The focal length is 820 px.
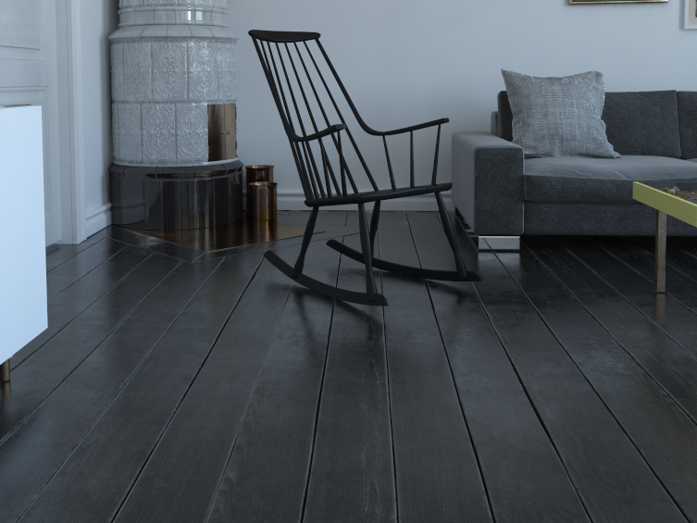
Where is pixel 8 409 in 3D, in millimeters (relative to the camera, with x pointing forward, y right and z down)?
(2017, -826, 358)

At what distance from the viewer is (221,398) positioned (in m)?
2.11

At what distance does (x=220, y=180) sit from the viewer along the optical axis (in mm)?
4373

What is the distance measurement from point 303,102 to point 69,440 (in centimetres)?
327

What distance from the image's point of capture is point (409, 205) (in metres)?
4.92

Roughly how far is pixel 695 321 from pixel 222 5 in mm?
2863

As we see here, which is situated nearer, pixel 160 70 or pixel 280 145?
pixel 160 70

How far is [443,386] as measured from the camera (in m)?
2.21

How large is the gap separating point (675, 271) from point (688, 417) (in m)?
1.54

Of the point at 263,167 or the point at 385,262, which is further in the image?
the point at 263,167

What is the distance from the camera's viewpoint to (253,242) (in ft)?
13.1

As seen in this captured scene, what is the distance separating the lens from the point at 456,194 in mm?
4486

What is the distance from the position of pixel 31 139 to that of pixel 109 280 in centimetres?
126

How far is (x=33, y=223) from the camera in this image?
6.93ft

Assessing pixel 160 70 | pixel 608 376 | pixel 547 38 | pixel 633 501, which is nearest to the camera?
pixel 633 501

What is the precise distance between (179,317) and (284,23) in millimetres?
2531

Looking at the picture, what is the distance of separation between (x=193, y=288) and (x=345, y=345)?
2.86ft

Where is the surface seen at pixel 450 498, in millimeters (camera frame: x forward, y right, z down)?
(1652, 190, 442)

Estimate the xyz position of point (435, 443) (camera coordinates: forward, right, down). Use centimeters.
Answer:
(188, 19, 39)

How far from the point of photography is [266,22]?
472 cm

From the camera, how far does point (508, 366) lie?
236 cm

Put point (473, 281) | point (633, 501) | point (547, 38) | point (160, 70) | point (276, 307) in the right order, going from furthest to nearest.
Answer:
point (547, 38)
point (160, 70)
point (473, 281)
point (276, 307)
point (633, 501)

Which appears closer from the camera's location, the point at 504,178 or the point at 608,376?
the point at 608,376
